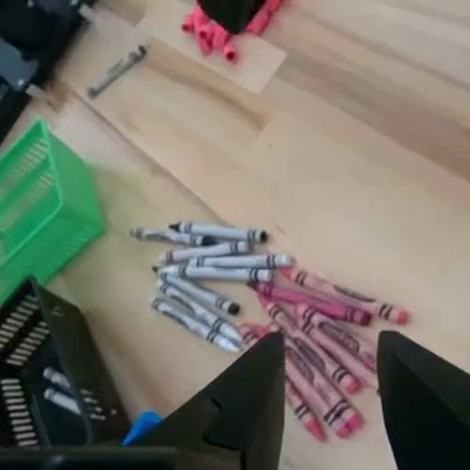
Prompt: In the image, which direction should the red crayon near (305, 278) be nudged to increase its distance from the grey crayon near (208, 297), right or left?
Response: right

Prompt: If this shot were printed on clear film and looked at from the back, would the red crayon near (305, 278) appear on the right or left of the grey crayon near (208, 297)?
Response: left

